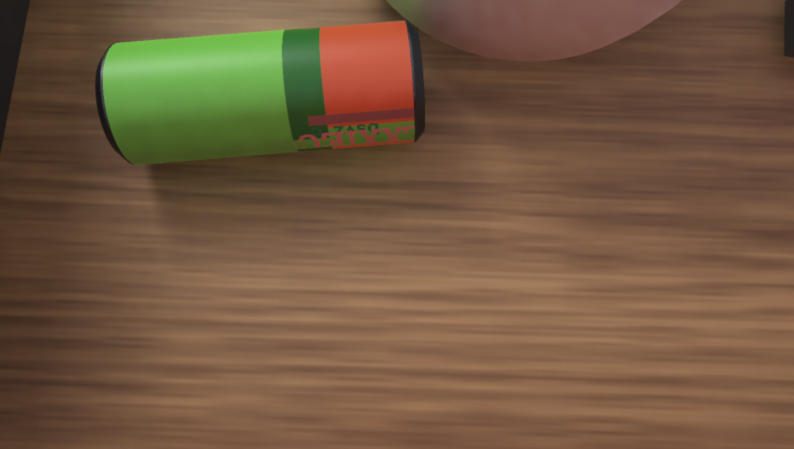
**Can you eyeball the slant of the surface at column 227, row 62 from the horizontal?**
~5 deg

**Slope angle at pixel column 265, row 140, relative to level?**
~74 deg

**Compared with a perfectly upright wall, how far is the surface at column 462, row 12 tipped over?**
~6 deg

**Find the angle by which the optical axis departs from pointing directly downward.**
~14 deg

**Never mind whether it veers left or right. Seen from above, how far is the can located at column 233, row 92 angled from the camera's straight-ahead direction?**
~86 deg

